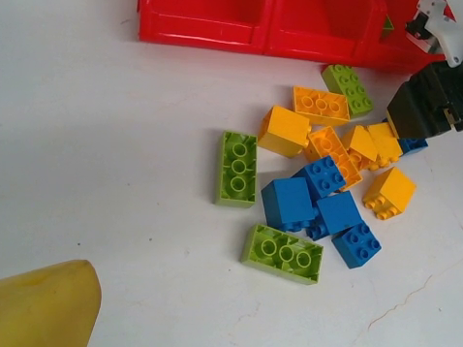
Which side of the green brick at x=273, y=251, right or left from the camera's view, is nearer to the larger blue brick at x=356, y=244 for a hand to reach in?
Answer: right
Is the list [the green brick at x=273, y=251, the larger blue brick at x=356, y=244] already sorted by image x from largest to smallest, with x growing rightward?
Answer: no
